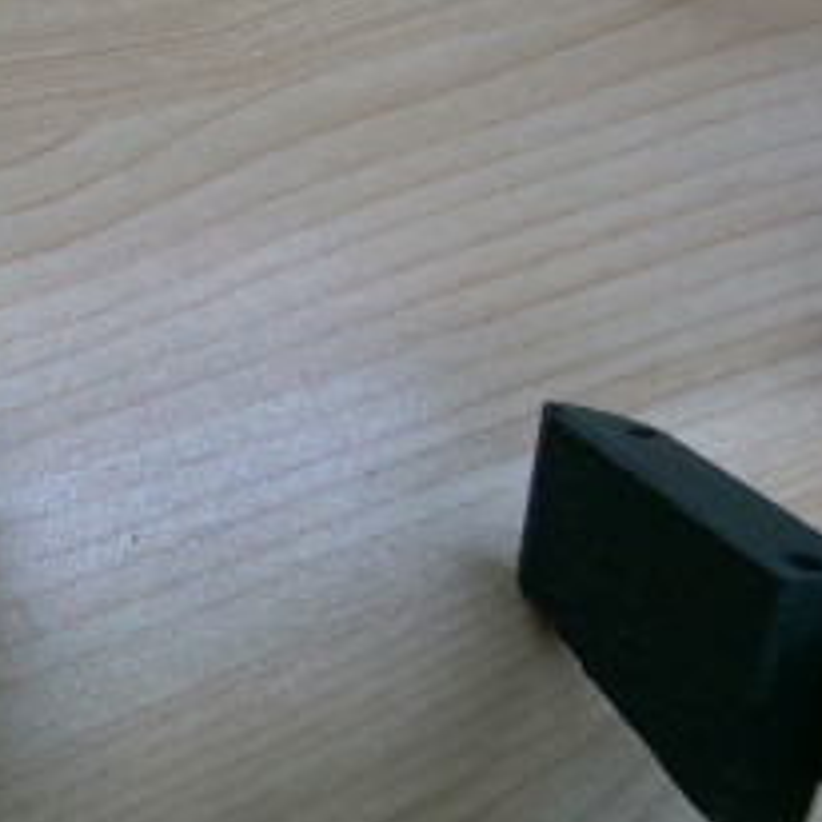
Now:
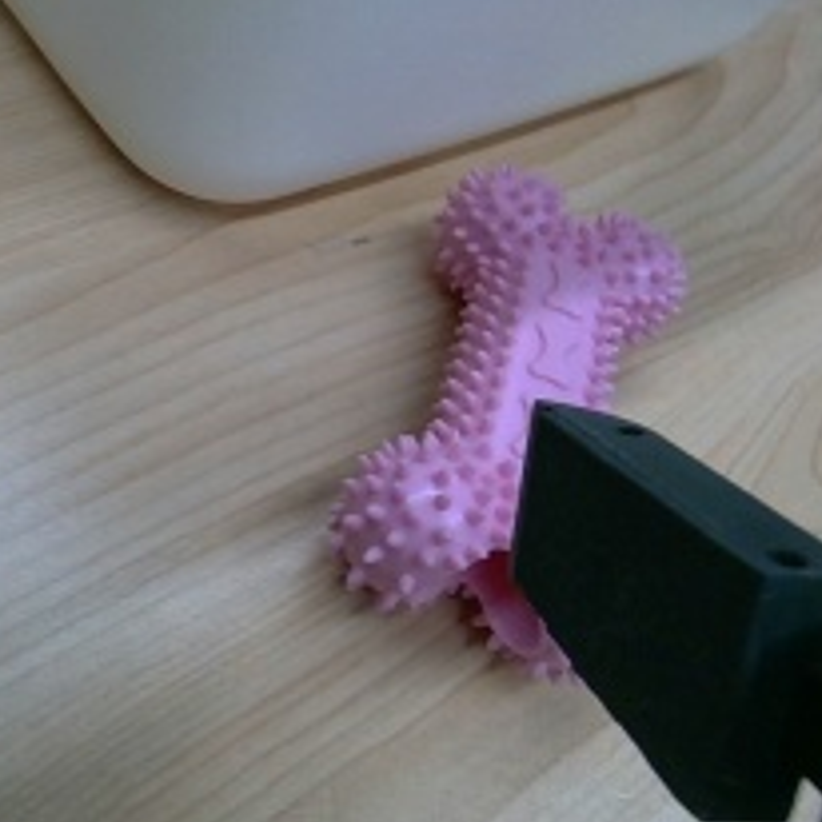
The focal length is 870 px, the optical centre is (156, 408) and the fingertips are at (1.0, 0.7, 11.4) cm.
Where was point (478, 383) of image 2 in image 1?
out of view
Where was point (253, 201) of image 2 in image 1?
out of view
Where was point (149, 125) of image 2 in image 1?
out of view
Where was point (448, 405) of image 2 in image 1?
out of view
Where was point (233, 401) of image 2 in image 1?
[749, 196]
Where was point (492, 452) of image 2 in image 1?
out of view
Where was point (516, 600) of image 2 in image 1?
out of view
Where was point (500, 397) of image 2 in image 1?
out of view
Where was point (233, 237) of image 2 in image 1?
[731, 4]
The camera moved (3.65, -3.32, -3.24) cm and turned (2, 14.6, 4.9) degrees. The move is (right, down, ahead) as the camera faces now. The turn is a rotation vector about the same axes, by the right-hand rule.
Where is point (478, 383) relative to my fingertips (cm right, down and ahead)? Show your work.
Same point in image 1: out of view, so can't triangulate
Estimated depth ≈ 17.0 cm
Right of the camera = (x − centre x) × depth / focal length = (478 − 156) × 17.0 / 870 = 6.3 cm
Down from the camera = (y − centre y) × depth / focal length = (383 − 408) × 17.0 / 870 = -0.5 cm
Offset = (right, down, depth) − fingertips = (6.3, -0.5, 17.0) − (1.0, 0.7, 11.4) = (5.3, -1.2, 5.6) cm
Is that point where the fingertips would close? no
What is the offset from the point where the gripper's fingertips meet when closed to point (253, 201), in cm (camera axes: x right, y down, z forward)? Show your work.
Same point in image 1: out of view, so can't triangulate
Estimated depth ≈ 21.0 cm
Right of the camera = (x − centre x) × depth / focal length = (253 − 156) × 21.0 / 870 = 2.3 cm
Down from the camera = (y − centre y) × depth / focal length = (201 − 408) × 21.0 / 870 = -5.0 cm
Offset = (right, down, depth) − fingertips = (2.3, -5.0, 21.0) − (1.0, 0.7, 11.4) = (1.3, -5.7, 9.6) cm
Is that point where the fingertips would close? no
